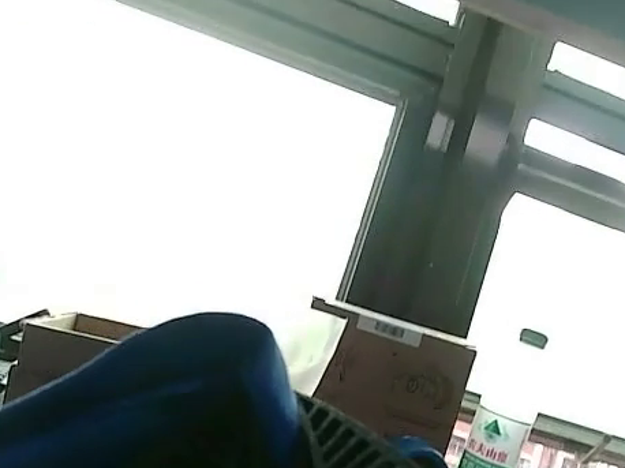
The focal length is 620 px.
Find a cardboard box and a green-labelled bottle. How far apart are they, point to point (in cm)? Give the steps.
Cardboard box: at (403, 379), depth: about 81.5 cm
Green-labelled bottle: at (489, 449), depth: about 81.9 cm
Difference in the image plane: about 14.6 cm
Depth difference = 81.9 - 81.5 = 0.4 cm
Total distance = sqrt(difference in the image plane^2 + depth difference^2) = sqrt(14.6^2 + 0.4^2) = 14.6 cm
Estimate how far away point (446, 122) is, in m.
1.109
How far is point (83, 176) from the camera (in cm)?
109.7
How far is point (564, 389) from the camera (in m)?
1.149
